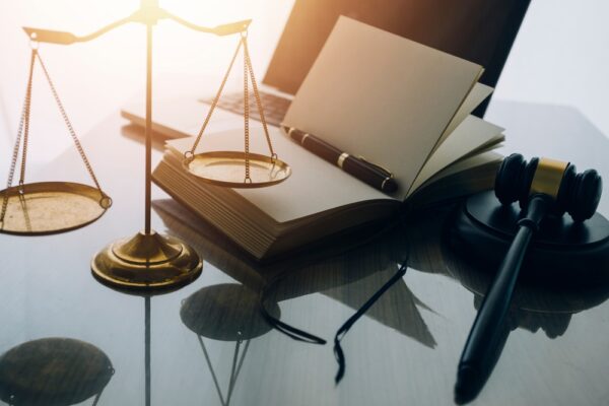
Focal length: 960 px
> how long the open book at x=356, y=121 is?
Judging from the image, the open book at x=356, y=121 is about 32.5cm long.
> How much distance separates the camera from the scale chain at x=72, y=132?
The scale chain at x=72, y=132 lies at roughly 83.3cm from the camera.
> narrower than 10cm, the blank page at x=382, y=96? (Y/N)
N
